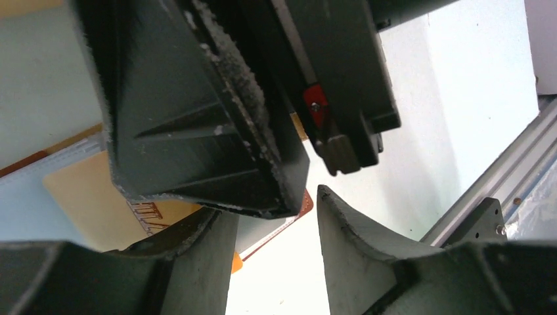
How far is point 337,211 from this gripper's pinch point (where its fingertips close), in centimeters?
5.0

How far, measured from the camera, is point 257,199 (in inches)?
2.64

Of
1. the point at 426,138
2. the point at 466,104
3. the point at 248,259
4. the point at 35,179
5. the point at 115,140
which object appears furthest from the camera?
the point at 466,104

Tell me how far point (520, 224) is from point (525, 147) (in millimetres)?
91

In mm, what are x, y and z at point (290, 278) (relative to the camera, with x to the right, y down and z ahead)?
(7, 81, 189)

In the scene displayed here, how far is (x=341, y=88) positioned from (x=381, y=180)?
0.629 feet

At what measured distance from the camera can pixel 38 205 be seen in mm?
113

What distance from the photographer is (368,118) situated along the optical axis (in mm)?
49

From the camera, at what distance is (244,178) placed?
66 mm

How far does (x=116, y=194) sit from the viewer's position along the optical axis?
0.126 meters

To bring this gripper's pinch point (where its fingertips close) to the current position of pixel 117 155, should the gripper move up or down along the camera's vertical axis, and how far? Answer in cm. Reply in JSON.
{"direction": "up", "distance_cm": 1.9}

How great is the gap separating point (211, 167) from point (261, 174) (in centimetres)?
1.6

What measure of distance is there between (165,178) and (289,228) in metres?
0.114

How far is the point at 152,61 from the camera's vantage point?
65mm

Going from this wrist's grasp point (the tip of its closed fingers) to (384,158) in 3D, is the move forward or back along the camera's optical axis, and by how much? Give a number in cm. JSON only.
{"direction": "forward", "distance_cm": 7.2}

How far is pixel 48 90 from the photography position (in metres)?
0.119

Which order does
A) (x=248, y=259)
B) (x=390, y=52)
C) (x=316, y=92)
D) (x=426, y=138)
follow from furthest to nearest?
1. (x=426, y=138)
2. (x=390, y=52)
3. (x=248, y=259)
4. (x=316, y=92)

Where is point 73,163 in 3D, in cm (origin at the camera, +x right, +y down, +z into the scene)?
(-8.7, 0.2, 11.8)

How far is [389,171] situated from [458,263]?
0.655 ft

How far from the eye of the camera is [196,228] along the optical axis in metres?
0.089

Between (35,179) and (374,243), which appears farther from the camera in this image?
(35,179)

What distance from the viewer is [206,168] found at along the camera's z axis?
0.072 meters

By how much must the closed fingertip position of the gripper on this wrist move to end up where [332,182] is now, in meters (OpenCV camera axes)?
(0.038, -0.001, 0.049)

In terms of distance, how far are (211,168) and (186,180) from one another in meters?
0.014

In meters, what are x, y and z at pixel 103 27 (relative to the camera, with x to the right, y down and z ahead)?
(-0.039, -0.029, 0.062)

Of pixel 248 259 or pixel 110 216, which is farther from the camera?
pixel 248 259
